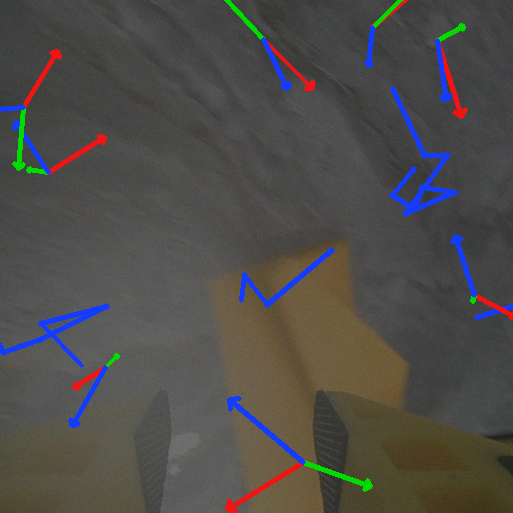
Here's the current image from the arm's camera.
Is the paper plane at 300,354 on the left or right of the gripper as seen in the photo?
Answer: right
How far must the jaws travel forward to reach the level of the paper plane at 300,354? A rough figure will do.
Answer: approximately 9 cm
